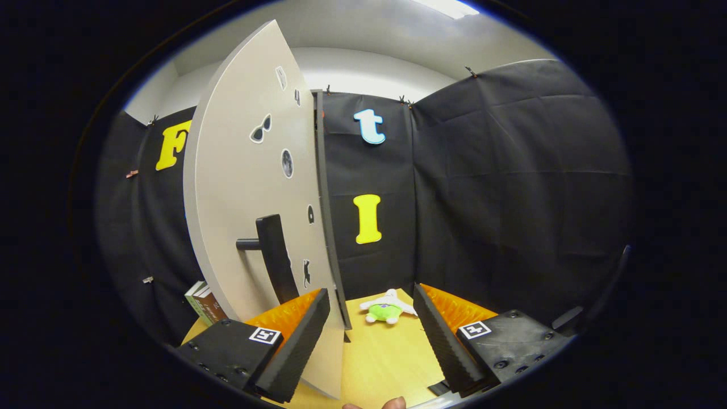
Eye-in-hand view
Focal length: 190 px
Looking through the camera, pixel (475,127) is about 0.78 meters away.
Pixel (351,203) has a depth from the camera of 1.20 meters.
Taking pixel (455,199) as the reference, pixel (406,117) is farther away by 0.32 meters.
